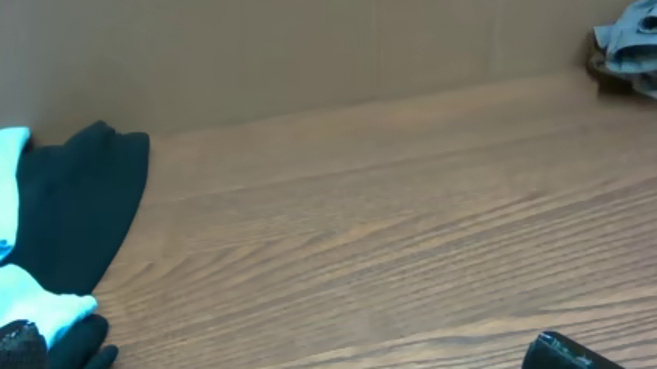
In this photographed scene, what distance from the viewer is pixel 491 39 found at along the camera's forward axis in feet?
2.12

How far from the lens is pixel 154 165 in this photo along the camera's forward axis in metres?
0.53

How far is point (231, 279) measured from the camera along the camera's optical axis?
0.37 metres

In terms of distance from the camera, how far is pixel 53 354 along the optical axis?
28.6 centimetres

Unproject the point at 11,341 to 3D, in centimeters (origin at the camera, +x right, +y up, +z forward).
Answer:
(-5.3, -2.7, 8.1)

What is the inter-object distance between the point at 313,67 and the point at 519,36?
269mm

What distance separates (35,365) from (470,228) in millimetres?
362

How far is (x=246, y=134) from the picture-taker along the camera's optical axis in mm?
581

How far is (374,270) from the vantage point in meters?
0.37

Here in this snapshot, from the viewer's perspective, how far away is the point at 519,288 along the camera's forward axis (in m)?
0.35

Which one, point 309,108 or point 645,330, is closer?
point 645,330

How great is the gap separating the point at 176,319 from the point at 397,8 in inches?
16.88

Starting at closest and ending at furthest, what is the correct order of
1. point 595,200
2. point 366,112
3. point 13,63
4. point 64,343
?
point 64,343 → point 595,200 → point 13,63 → point 366,112

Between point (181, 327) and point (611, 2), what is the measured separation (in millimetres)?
652

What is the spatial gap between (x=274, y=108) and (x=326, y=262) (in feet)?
0.94

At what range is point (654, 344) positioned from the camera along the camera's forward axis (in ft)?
1.01

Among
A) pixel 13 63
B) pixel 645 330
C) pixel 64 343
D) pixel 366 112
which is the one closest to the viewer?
pixel 64 343

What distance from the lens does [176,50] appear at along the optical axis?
54.4 centimetres

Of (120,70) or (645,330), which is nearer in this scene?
(645,330)

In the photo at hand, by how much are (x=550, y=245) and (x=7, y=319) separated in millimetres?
379

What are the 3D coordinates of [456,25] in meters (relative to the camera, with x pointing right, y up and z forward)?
(0.155, 0.193, 0.622)

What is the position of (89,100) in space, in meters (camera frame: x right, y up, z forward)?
(-0.269, 0.095, 0.547)
